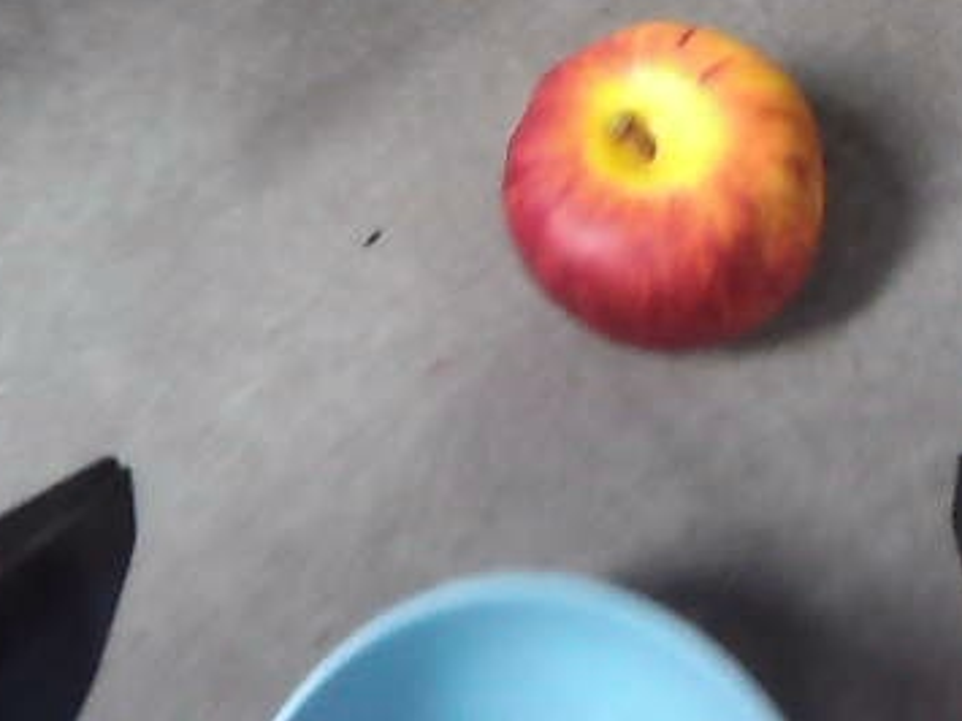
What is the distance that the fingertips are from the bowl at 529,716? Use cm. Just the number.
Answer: 16.2
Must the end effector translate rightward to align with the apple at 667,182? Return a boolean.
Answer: true
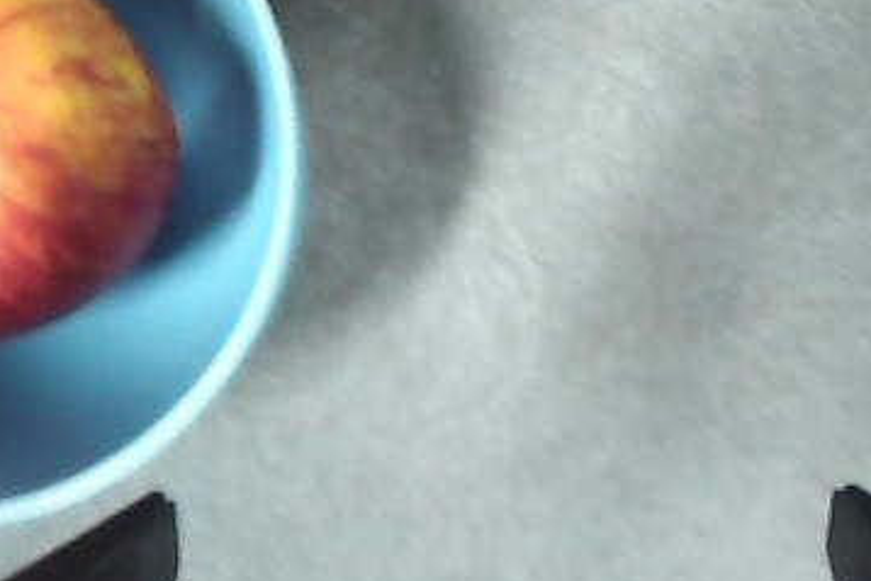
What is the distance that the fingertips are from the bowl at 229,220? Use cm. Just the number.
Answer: 12.7
